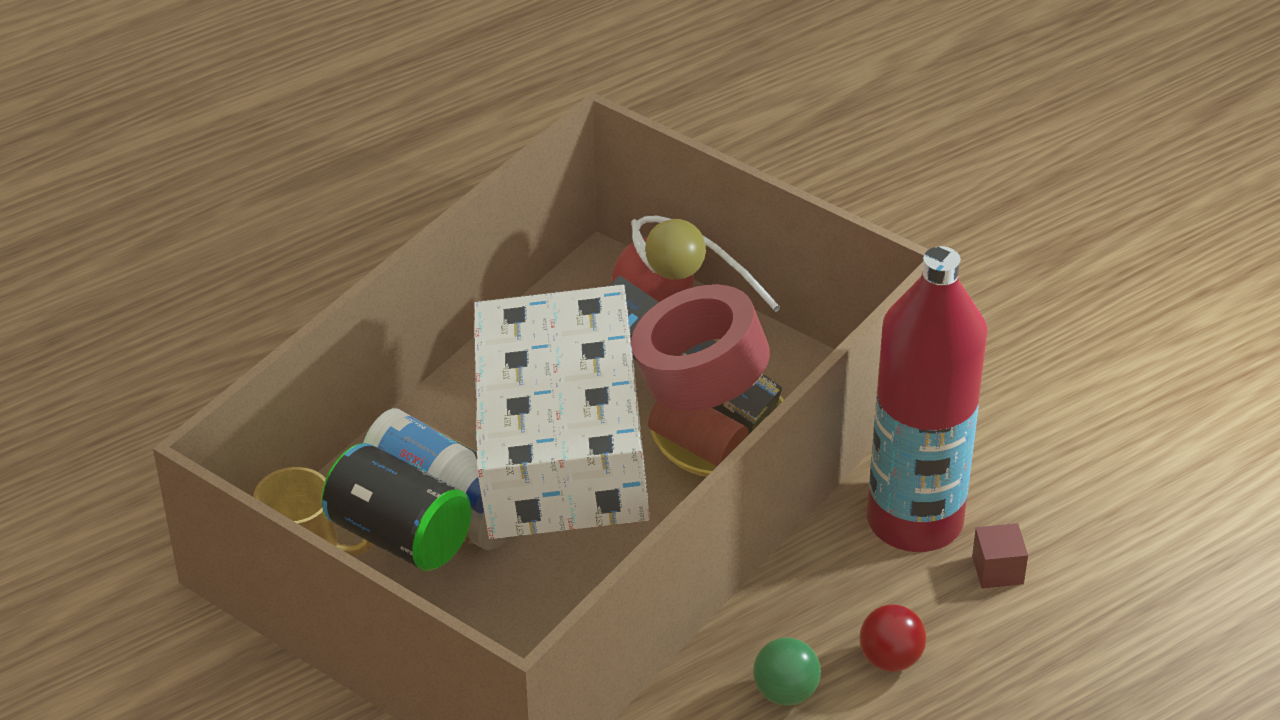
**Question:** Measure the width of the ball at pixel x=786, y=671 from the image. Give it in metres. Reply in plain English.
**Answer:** Looks like 0.06m.

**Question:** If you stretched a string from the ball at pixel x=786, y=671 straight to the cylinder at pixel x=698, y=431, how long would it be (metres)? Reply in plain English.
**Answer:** Approximately 0.27m.

